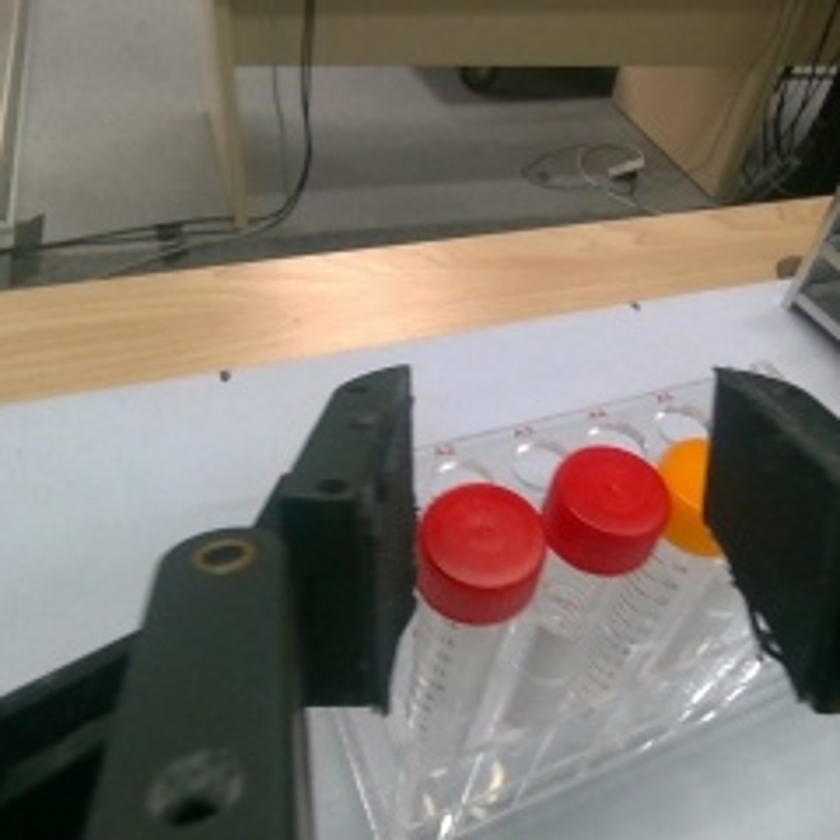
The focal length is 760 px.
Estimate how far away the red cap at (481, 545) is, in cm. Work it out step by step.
Actual size ~ 2.2 cm
Edges: (481, 484), (481, 624)
Size in the image = 624 - 484 = 140 px
Depth = focal length * actual size / size in the image = 760 * 2.2 / 140 = 11.9 cm
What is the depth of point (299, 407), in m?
0.306
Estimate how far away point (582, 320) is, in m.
0.370
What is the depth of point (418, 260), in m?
0.423
